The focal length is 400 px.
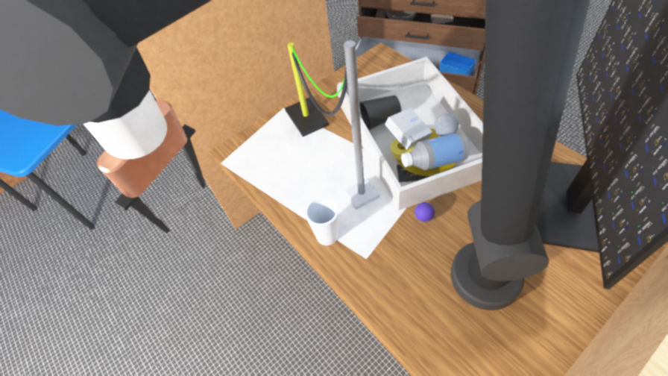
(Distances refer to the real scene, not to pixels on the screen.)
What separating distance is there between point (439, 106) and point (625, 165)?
1.746 ft

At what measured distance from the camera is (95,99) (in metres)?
0.262

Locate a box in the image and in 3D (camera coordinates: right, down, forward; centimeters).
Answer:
(408, 128), at (17.3, -13.8, 92.4)

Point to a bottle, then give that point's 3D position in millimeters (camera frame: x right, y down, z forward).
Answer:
[438, 151], at (230, -80, 877)

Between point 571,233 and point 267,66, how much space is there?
1064 millimetres

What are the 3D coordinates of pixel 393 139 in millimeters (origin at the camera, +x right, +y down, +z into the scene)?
(153, -126, 1024)

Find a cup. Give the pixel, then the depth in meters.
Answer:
(323, 215), 0.857 meters

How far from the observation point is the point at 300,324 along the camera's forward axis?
1.546 m

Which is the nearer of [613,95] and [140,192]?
[140,192]

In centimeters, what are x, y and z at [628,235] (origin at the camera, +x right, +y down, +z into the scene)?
(41.9, 6.8, 56.6)

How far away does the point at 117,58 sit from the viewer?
0.848 feet

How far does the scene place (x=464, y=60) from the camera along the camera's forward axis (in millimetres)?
1938

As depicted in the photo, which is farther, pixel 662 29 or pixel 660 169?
pixel 662 29

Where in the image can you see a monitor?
[617, 146]

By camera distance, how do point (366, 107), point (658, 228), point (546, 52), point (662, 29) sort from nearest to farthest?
1. point (546, 52)
2. point (658, 228)
3. point (662, 29)
4. point (366, 107)

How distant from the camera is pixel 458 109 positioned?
100.1 cm

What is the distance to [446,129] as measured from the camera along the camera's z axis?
920 mm

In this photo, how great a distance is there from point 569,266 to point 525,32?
2.078ft

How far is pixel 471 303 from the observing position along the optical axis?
75.2 centimetres

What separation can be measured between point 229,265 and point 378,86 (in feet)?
3.455

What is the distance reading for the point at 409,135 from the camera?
0.914 meters
